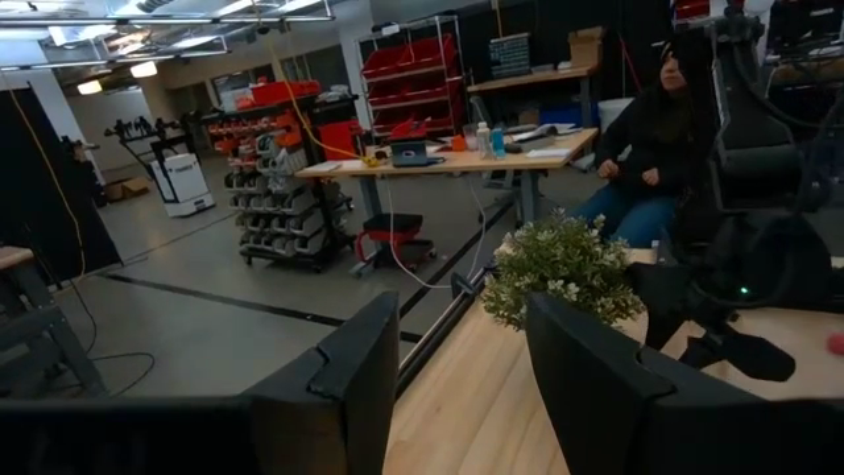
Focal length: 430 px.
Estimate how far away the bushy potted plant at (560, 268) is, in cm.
52.4
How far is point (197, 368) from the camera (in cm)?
248.3
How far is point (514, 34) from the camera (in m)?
4.799
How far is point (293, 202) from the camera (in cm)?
337.3
